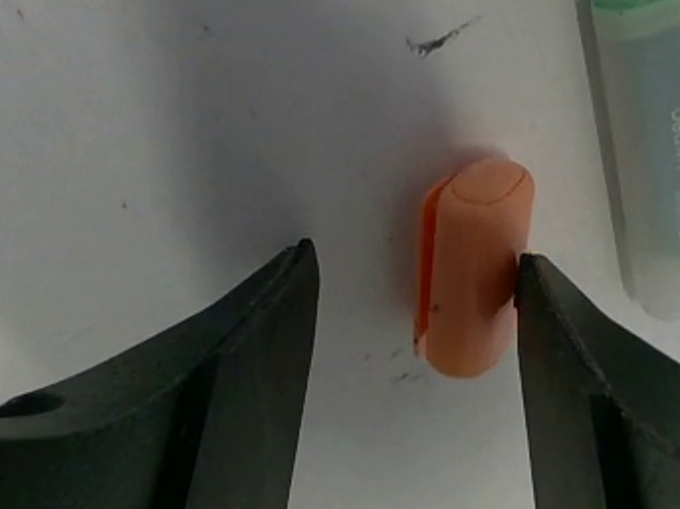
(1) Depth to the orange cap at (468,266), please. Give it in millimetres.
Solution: I'd estimate 145 millimetres.
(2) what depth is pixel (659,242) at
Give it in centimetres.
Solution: That's 16.0 centimetres.
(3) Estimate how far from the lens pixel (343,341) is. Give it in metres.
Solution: I'd say 0.172 metres.
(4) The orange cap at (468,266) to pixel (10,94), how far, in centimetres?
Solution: Roughly 8.3 centimetres.
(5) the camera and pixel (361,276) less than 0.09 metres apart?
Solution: No
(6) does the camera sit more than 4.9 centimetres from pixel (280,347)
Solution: Yes
